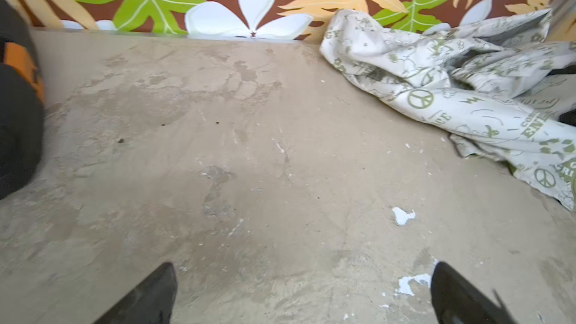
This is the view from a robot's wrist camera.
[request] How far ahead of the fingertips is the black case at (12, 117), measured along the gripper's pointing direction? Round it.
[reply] about 0.14 meters
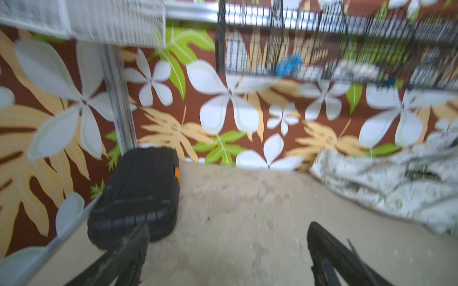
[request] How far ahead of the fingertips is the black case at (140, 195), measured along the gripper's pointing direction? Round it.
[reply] about 0.16 meters
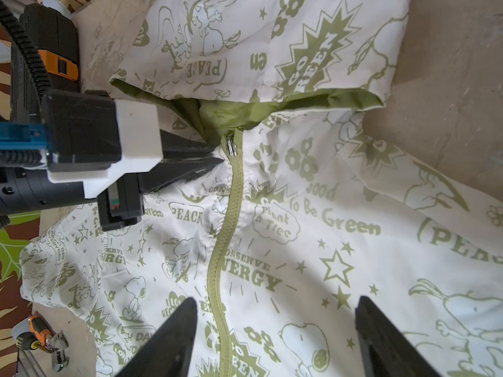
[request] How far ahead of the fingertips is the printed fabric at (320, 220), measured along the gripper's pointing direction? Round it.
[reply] about 0.07 meters
